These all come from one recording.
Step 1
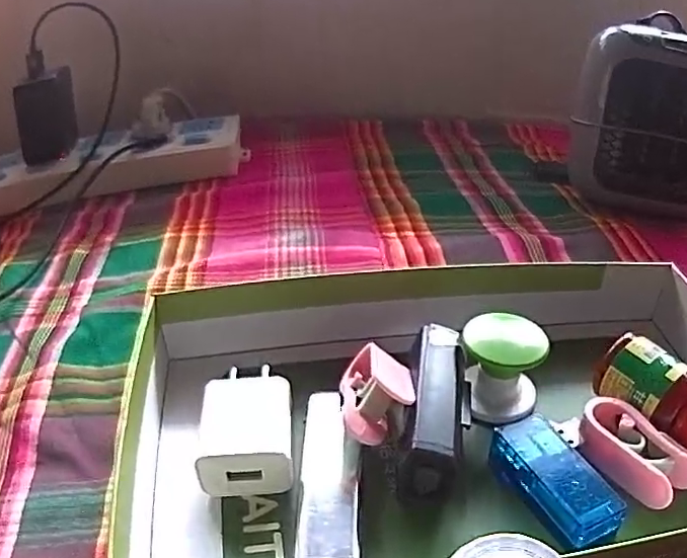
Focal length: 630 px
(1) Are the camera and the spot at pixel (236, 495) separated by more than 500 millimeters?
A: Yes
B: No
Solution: B: No
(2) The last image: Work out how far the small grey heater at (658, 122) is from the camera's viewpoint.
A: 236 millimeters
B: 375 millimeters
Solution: B: 375 millimeters
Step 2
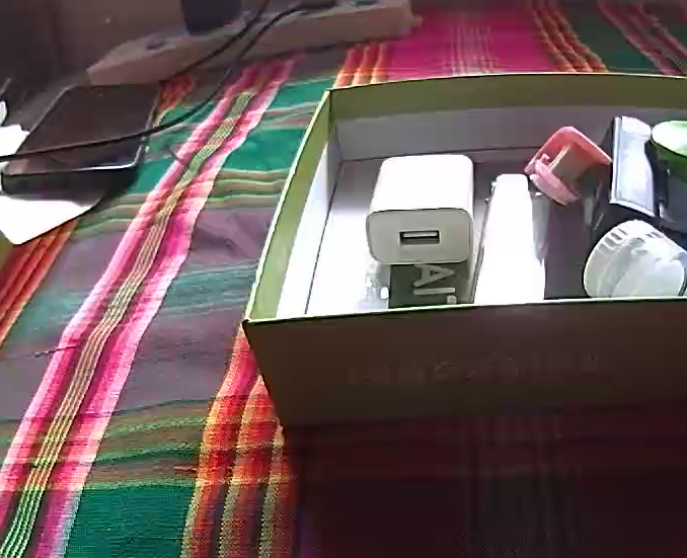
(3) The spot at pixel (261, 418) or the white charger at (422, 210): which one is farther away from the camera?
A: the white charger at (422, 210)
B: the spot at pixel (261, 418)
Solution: A: the white charger at (422, 210)
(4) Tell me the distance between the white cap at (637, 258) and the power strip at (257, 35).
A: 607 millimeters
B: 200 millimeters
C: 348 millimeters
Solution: C: 348 millimeters
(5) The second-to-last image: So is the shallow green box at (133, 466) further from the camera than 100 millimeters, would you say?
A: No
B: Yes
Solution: B: Yes
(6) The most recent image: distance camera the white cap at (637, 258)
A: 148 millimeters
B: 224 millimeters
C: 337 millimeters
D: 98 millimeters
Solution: A: 148 millimeters
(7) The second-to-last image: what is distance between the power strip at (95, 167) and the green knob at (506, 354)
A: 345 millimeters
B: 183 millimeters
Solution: A: 345 millimeters
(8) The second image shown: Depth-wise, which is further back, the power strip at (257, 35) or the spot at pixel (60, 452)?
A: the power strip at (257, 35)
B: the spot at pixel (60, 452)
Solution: A: the power strip at (257, 35)
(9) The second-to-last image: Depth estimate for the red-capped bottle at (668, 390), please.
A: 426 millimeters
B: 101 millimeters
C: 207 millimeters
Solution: C: 207 millimeters
